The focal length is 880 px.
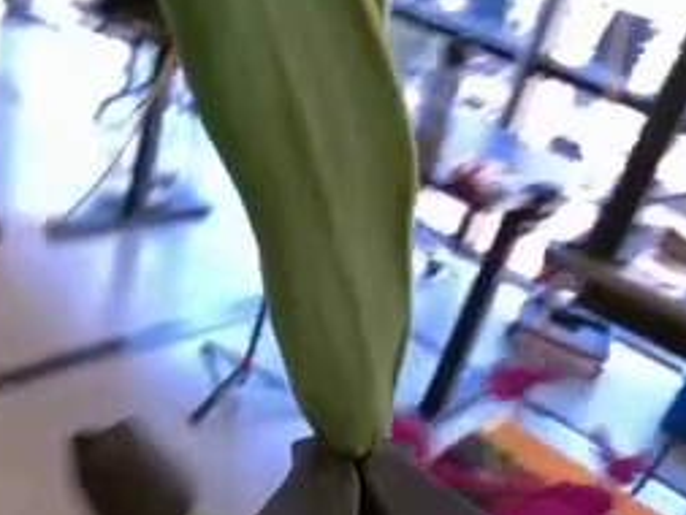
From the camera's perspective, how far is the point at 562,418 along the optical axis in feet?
9.463

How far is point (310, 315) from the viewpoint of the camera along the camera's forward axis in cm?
9.9

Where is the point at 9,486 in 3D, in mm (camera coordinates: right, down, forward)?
(-739, 504, 1847)

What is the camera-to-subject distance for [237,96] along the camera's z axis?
0.307 ft

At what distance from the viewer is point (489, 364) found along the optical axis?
3.004 m

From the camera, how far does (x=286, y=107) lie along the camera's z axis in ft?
0.310

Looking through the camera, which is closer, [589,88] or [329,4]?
[329,4]

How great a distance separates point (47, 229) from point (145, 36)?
0.845 metres

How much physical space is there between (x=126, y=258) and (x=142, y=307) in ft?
1.028

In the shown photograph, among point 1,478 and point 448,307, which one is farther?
point 448,307

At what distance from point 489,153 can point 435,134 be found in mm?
203

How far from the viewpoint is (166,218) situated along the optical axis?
339.2cm

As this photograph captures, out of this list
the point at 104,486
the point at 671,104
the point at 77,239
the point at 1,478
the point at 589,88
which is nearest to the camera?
the point at 104,486

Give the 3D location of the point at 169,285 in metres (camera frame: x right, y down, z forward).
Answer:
(-0.593, 0.098, 2.934)

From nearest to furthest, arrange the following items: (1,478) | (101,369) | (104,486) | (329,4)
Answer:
1. (329,4)
2. (104,486)
3. (1,478)
4. (101,369)

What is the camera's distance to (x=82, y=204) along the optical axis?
10.661 feet

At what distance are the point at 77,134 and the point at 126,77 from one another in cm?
46.6

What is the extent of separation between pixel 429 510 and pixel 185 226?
337.6 cm

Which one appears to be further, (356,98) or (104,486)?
(104,486)

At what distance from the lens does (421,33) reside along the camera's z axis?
388.1 cm

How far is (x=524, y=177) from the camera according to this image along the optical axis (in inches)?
87.71

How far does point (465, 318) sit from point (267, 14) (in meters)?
2.489

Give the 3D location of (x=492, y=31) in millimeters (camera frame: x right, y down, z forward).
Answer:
(594, -917, 3733)
